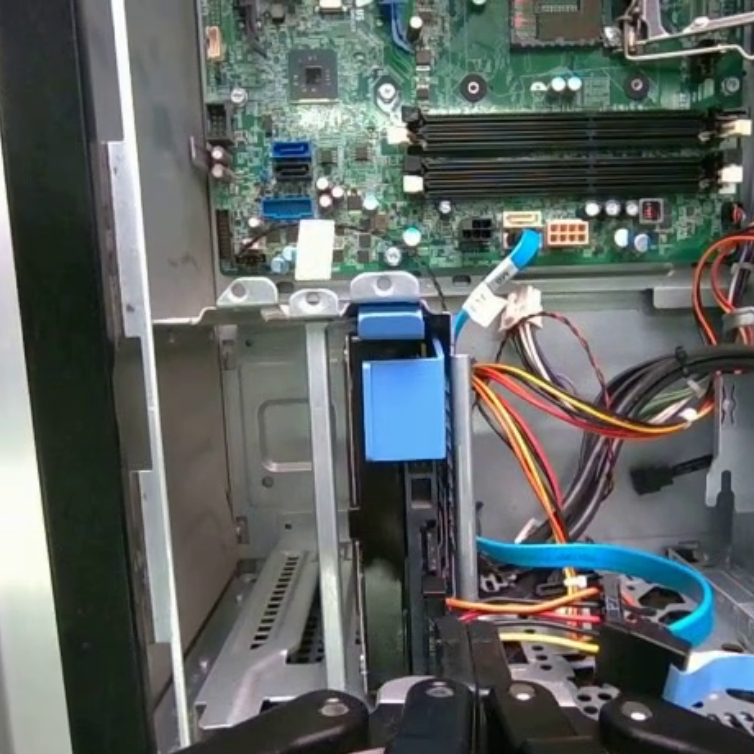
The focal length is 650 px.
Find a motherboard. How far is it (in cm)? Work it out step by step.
Pixel: (440, 127)
Edges: (207, 137), (736, 137)
Apparent size = 736 - 207 = 529 px
True size ~ 23.2 cm
Distance from the camera = focal length * true size / apparent size = 650 * 23.2 / 529 = 28.5 cm
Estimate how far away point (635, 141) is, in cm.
29.0
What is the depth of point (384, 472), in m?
0.17
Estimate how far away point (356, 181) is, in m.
0.29
